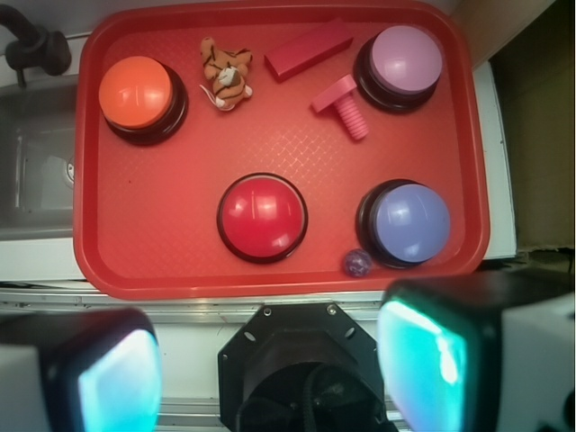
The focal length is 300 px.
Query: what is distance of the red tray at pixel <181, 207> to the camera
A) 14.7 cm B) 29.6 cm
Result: B) 29.6 cm
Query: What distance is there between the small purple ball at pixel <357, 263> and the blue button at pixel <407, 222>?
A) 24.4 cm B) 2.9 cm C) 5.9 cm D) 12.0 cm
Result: C) 5.9 cm
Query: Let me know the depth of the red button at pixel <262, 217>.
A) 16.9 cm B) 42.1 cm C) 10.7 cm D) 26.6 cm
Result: D) 26.6 cm
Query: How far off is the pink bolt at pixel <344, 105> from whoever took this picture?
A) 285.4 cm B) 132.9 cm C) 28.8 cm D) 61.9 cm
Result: C) 28.8 cm
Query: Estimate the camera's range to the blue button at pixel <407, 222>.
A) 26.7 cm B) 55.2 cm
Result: A) 26.7 cm
